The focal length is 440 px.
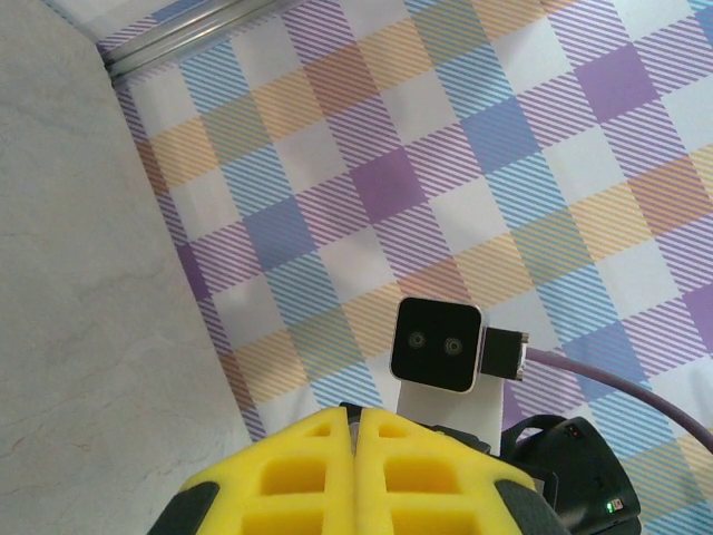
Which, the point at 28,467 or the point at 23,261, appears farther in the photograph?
the point at 23,261

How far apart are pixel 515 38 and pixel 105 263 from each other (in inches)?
24.34

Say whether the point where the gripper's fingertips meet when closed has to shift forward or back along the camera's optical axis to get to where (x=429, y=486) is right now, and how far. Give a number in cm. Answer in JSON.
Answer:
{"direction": "back", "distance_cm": 2.1}

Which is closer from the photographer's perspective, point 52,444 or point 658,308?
point 52,444

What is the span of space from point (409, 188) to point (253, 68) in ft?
0.996

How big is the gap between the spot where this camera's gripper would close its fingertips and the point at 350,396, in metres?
0.563

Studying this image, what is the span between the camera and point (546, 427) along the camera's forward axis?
0.263 metres

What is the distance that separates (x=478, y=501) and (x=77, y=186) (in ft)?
1.541

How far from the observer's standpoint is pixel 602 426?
0.606 meters

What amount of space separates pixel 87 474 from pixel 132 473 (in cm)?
4.4

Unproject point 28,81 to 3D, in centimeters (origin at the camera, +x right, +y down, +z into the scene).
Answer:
(-30.7, -17.8, 41.3)

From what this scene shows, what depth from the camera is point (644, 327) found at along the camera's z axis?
23.74 inches

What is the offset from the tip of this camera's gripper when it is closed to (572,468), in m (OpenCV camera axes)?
(0.120, 0.073, 0.142)

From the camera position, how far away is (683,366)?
0.597 meters

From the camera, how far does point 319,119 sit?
656 mm

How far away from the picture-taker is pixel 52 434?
0.280 meters

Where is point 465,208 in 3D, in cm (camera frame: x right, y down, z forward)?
(16.6, -8.7, 63.2)

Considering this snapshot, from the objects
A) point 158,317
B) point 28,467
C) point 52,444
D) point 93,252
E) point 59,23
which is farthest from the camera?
point 59,23

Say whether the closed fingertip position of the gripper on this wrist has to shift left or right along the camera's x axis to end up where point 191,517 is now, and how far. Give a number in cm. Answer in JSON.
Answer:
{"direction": "left", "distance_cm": 2.1}

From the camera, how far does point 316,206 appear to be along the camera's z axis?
0.651 meters

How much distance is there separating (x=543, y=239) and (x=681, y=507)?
0.411 m

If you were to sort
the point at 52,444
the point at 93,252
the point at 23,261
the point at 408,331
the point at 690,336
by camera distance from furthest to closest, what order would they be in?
the point at 690,336
the point at 93,252
the point at 23,261
the point at 52,444
the point at 408,331

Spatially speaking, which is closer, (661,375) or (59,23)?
(59,23)

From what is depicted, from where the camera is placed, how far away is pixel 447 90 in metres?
0.640

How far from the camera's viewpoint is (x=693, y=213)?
60.1 centimetres

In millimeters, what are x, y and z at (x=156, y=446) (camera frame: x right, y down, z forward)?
(-166, 152, 372)

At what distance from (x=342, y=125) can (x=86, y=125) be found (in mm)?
334
